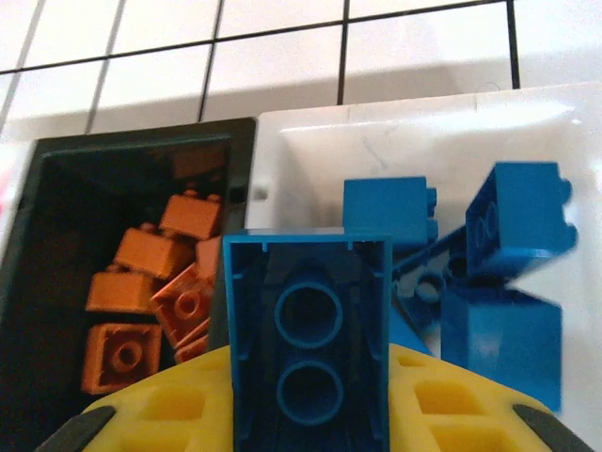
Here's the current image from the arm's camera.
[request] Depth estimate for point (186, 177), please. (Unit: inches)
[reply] approximately 7.5 inches
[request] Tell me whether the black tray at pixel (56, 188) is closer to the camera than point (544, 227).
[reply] no
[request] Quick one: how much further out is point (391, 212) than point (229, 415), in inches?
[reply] approximately 3.9 inches
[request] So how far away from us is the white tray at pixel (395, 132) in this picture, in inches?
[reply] approximately 5.4 inches
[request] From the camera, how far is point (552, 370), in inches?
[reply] approximately 4.9 inches
